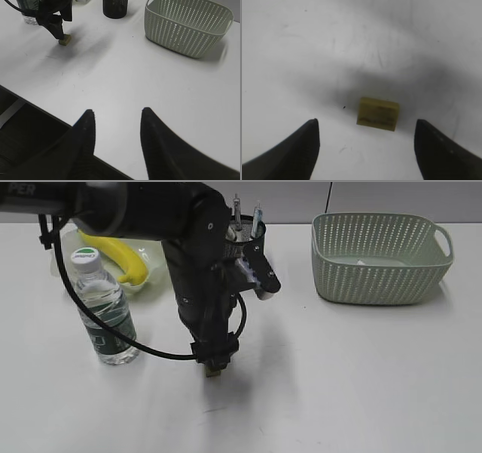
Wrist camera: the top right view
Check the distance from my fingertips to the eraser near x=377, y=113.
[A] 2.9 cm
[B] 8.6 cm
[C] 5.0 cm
A
